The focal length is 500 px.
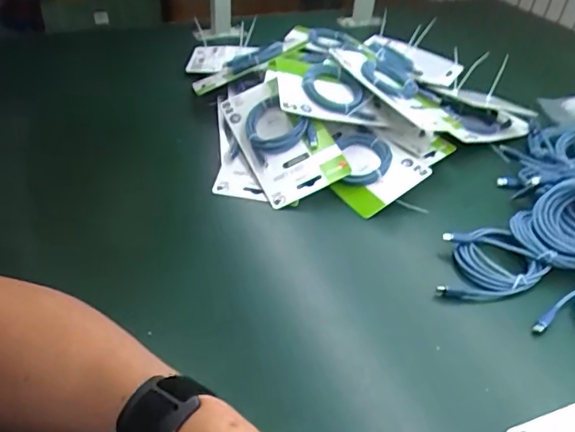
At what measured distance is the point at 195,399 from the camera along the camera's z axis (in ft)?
0.84

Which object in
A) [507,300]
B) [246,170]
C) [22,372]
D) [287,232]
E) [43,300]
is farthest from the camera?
[246,170]

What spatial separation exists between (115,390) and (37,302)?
7.7 centimetres

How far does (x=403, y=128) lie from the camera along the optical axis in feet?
2.11

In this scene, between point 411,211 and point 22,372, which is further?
point 411,211

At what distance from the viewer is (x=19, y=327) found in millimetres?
290

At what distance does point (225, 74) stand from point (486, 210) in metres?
0.41

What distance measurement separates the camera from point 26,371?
11.22 inches

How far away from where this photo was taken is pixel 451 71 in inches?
33.31

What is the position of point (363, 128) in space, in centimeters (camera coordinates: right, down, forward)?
(9.5, -10.9, 62.4)

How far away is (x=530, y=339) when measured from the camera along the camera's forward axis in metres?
0.44

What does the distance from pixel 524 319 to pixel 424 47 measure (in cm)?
55.9

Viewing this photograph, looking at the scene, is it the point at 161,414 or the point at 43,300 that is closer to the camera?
the point at 161,414

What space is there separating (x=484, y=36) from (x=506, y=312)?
57.5 centimetres

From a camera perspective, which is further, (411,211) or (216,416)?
(411,211)

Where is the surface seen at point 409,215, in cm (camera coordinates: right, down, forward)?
(13.7, 0.0, 55.9)

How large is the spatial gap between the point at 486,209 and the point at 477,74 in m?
0.24

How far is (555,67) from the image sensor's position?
3.137ft

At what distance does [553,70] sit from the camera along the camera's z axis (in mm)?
959

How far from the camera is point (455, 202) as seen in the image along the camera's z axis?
573mm

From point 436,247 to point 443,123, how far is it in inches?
6.26

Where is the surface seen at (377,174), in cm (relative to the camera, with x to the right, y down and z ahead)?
(10.3, -4.8, 57.0)

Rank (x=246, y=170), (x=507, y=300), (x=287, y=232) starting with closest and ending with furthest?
(x=507, y=300) → (x=287, y=232) → (x=246, y=170)
